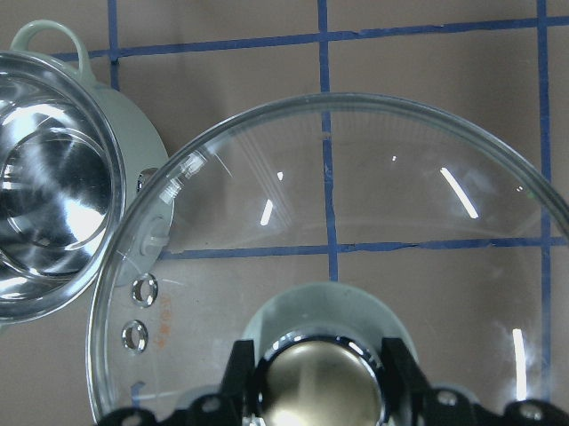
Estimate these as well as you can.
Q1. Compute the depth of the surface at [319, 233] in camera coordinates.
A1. 46.8 cm

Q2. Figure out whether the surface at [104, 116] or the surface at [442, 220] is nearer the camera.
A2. the surface at [104, 116]

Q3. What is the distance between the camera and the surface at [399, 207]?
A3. 45.1 cm

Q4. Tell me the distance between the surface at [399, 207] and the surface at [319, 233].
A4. 9.3 cm

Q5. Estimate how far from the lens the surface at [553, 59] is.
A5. 43.8 cm

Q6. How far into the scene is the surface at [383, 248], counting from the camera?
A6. 46.4 cm

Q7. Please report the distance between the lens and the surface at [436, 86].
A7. 44.9 cm

